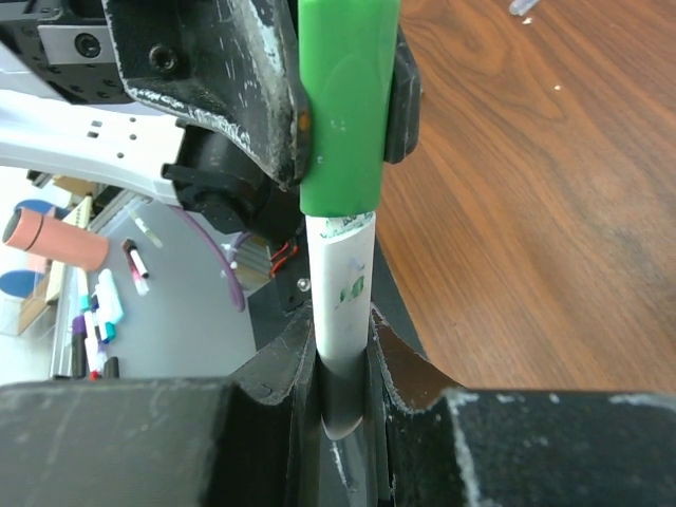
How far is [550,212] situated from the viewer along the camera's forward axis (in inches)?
12.00

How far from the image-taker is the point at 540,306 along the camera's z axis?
287 mm

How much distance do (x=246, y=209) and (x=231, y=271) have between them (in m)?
0.140

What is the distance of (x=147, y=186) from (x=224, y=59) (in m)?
0.306

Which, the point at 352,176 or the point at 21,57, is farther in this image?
the point at 21,57

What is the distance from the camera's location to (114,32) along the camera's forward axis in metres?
0.099

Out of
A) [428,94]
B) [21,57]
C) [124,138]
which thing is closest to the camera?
[21,57]

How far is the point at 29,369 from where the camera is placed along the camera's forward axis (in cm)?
196.8

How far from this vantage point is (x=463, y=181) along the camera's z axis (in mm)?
358

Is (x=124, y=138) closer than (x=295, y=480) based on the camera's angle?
No

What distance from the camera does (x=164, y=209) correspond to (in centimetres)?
64.1

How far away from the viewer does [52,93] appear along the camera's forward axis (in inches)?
9.21

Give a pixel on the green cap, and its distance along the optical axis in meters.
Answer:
(346, 106), 0.057 meters

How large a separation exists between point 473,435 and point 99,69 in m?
0.245

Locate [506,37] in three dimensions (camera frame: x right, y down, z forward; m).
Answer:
(0.149, -0.207, 0.383)

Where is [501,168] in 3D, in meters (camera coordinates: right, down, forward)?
(0.127, -0.075, 0.341)

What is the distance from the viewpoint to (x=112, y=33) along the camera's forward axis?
99 mm

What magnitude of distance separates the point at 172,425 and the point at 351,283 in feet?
0.180
